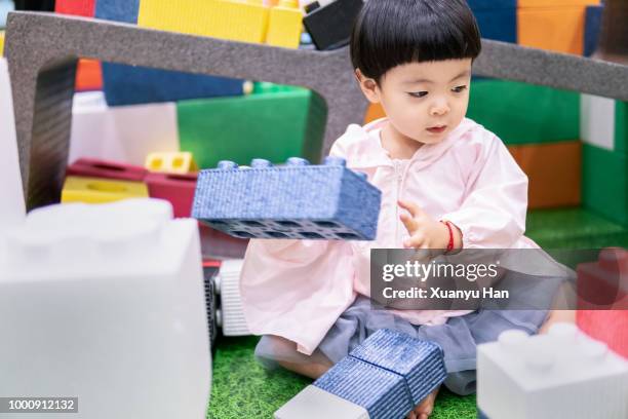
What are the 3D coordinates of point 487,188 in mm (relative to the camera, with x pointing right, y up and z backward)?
(222, 27, -945)

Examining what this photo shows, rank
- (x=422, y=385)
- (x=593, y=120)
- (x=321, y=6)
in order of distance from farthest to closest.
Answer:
(x=593, y=120)
(x=321, y=6)
(x=422, y=385)

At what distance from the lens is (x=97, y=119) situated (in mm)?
1759

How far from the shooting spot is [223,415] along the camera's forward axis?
2.97ft

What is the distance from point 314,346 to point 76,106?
3.63 ft

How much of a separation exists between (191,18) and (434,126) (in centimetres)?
53

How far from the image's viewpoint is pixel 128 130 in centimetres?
178

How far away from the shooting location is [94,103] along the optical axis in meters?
1.83

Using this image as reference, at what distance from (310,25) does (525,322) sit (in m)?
0.61

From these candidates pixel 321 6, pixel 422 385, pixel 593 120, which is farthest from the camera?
pixel 593 120

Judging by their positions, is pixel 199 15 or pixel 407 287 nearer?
pixel 407 287

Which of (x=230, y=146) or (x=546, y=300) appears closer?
(x=546, y=300)

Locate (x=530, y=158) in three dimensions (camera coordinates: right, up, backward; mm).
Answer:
(516, 121, -1773)

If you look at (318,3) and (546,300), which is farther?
(318,3)

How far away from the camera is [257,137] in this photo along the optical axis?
1823 mm

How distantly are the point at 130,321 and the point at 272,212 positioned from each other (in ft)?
0.56

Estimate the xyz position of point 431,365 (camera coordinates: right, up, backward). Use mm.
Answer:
(138, -183, -875)

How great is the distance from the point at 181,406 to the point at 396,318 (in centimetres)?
44

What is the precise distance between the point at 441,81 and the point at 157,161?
964 millimetres

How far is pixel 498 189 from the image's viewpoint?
937 millimetres

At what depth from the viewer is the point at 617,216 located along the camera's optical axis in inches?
65.3

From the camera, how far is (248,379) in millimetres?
1006

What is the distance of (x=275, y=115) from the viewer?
1.83 metres
